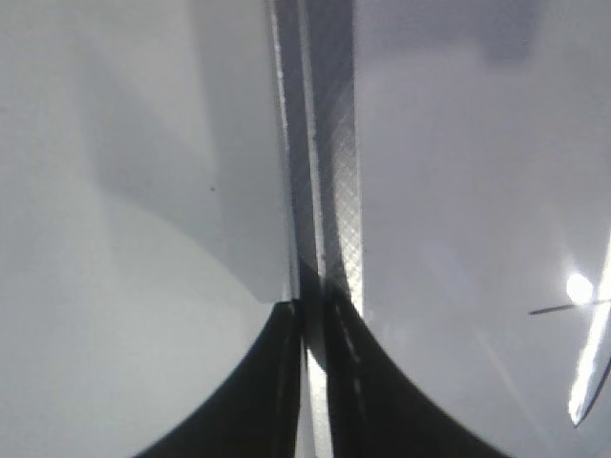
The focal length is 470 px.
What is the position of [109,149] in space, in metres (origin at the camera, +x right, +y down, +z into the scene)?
(-0.049, -0.016, 0.119)

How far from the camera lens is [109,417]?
6.20 inches

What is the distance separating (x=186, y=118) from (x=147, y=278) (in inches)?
1.91

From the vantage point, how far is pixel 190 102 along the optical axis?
0.383 ft

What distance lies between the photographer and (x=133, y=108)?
116 millimetres

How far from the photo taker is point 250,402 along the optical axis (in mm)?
75

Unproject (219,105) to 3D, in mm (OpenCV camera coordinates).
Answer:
(-22, -27, 119)

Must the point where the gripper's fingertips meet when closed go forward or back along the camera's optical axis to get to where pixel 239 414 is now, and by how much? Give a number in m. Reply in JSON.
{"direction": "back", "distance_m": 0.049}

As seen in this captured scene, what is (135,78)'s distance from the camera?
0.113 meters

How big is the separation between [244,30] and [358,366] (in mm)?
80

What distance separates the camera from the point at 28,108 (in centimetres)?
11.2

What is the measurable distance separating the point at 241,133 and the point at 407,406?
0.256ft

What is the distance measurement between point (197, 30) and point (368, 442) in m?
0.093

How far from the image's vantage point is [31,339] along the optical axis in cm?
13.9

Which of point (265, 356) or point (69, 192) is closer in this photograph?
point (265, 356)

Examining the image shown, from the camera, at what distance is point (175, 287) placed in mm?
139

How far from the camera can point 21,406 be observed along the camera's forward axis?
0.149 meters

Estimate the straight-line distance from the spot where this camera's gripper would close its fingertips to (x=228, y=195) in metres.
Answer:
0.048

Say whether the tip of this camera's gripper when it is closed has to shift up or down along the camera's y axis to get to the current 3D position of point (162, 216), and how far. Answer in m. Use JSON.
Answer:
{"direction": "up", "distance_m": 0.035}

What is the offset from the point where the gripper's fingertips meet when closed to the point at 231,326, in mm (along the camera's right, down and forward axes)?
(-26, 0, 28)

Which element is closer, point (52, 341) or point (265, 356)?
point (265, 356)

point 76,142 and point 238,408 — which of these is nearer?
point 238,408

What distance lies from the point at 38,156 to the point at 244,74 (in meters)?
0.055

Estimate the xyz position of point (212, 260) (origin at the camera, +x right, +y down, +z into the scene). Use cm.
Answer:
(-2.7, 1.4, 13.7)
